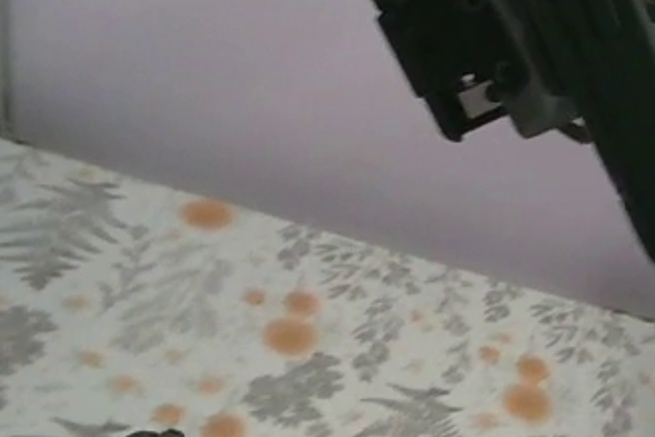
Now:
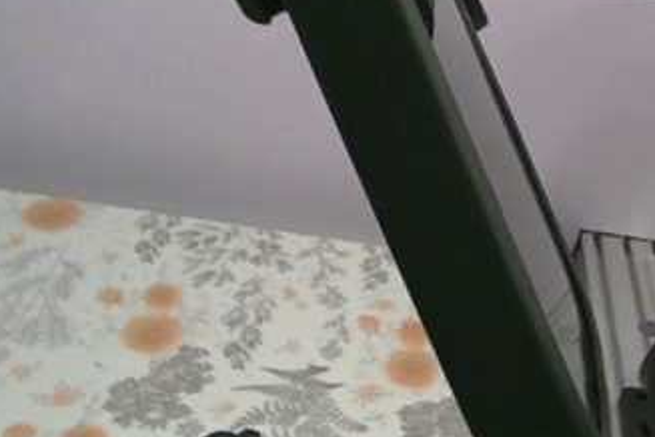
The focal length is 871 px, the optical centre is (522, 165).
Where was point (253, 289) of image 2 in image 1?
[383, 307]
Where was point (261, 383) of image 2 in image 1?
[386, 398]
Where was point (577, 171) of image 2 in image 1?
out of view
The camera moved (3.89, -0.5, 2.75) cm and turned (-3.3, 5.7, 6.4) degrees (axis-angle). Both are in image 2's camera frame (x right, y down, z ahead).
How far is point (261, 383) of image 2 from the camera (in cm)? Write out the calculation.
Same point in image 1: (386, 398)
Lens distortion: small
With the camera's turn undone = (386, 398) rotated by (3.3, -5.7, -6.4) degrees = (323, 368)
Shift in x = 323 - 261 = 62 px
Pixels from centre = 323 - 522 = -199 px
Depth = (focal length × move right - pixels from centre × move ahead) / shift = (871 × 3.89 - (-199) × 2.75) / 62 = (3388.19 - (-547.25)) / 62 = 3935.44 / 62 = 63.5 cm
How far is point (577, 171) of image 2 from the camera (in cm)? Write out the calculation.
Same point in image 1: out of view, so can't triangulate
Depth by eye ≈ 83.3 cm
